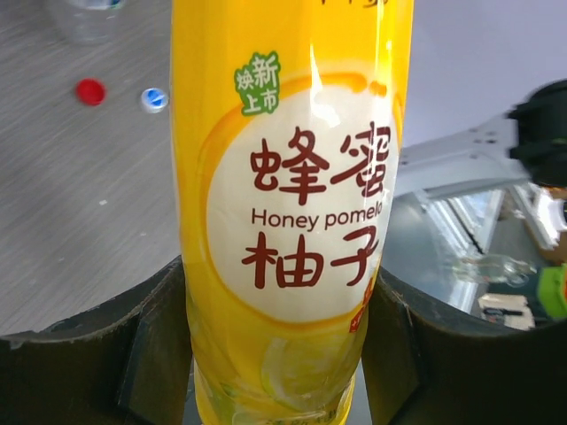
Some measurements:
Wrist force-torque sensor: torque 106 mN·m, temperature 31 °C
- quick q: the point at (469,99) under 200 cm from the cam?
- yes
- Estimate the camera's range to the labelled bottle @ (292,222). Measure in centimetres.
- 8.2 cm
- What is the depth value of the point at (233,202) in centimetres?
- 8.1 cm
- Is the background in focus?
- No, the background is blurry, especially on the right, while the label's printing is readable.
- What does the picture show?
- A black gripper holds a yellow bottle labelled "Honey pomelo" above a grey surface with a small red disc and a small blue-and-white disc on it.
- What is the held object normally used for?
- Holding a drink
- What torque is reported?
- 106 mN·m
